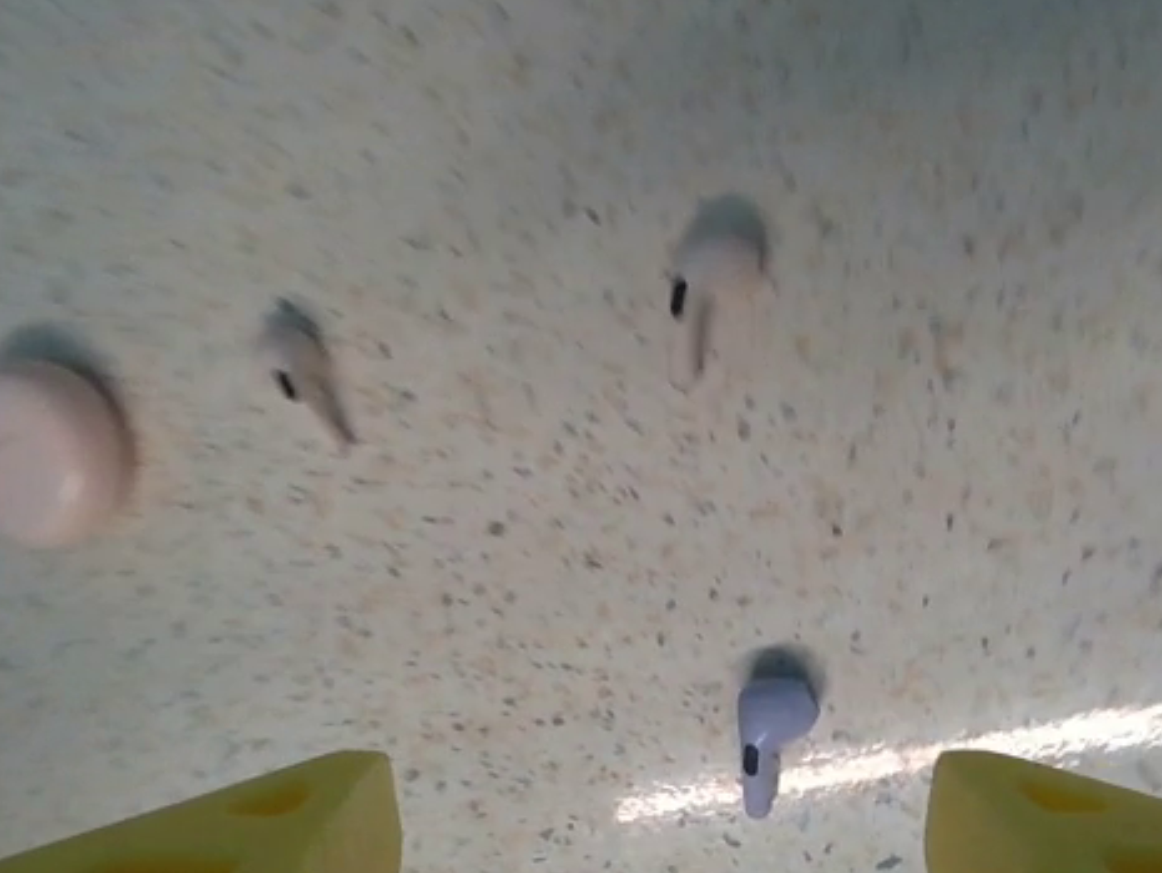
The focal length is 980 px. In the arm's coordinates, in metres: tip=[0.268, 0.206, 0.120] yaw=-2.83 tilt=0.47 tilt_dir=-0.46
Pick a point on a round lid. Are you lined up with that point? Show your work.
Round lid: at (41, 442)
Going straight down, the gripper lands at: (846, 540)
Offset right in the picture ≈ -0.195 m
Offset up in the picture ≈ 0.014 m
Picture right, in the arm's axes = (cos(yaw), sin(yaw)) = (cos(-2.83), sin(-2.83)) = (-0.952, -0.307)
Picture up, in the arm's axes = (-sin(yaw), cos(yaw)) = (0.307, -0.952)
Move = offset right · picture right + offset up · picture up = -0.195 · (-0.952, -0.307) + 0.014 · (0.307, -0.952) = (0.190, 0.047) m
Goal = tip + move = (0.268, 0.206) + (0.190, 0.047) = (0.458, 0.253) m
Distance to move = √(0.190² + 0.047²) = 0.196 m
Lined up (within 0.02 m)? 0.196 ≥ 0.02, so no
